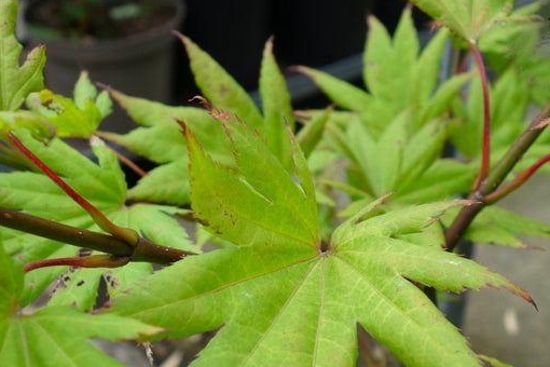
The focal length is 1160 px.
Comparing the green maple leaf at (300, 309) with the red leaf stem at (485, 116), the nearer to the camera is the green maple leaf.
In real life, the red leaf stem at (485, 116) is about 39 millimeters long.
